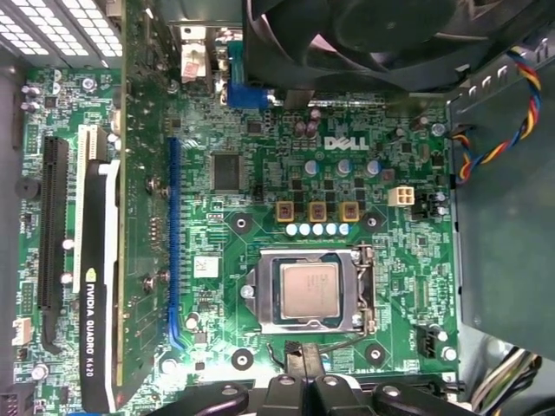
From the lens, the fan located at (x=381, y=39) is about 11.3cm away.
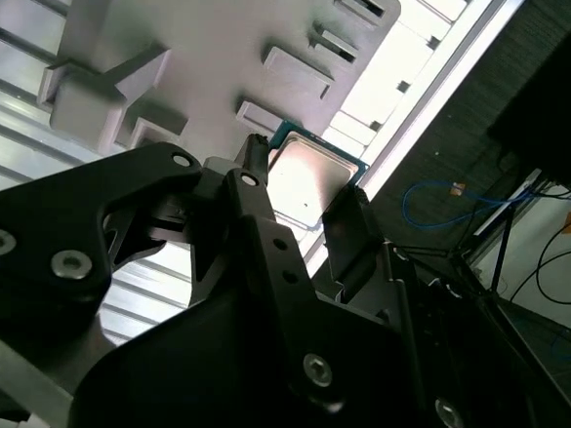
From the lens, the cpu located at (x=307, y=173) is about 14.4cm away.
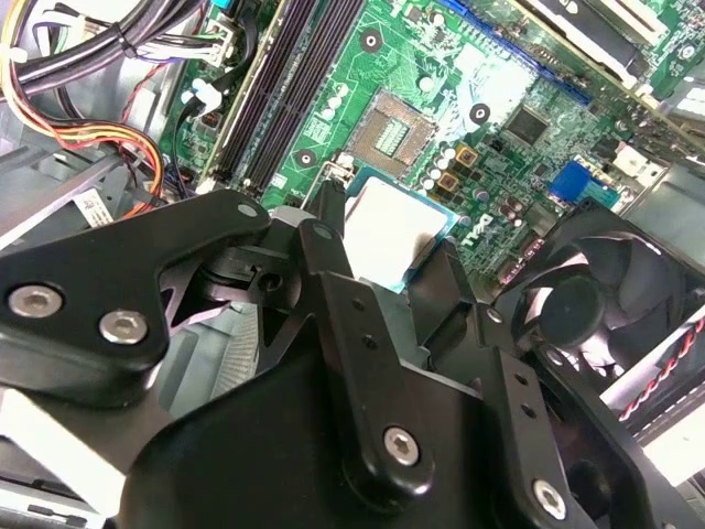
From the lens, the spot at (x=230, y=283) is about 10.5cm away.
